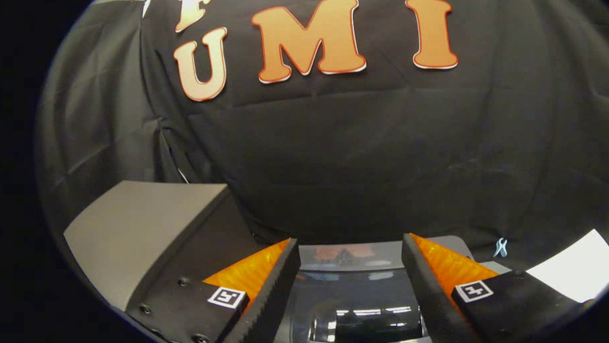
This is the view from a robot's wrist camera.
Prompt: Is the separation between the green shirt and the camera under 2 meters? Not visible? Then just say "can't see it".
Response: can't see it

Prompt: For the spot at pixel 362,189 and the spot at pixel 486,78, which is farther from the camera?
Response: the spot at pixel 362,189

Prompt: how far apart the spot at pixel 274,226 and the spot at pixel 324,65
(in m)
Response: ~0.978 meters

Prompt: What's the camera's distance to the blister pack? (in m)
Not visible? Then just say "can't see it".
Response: can't see it

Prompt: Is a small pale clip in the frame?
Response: yes

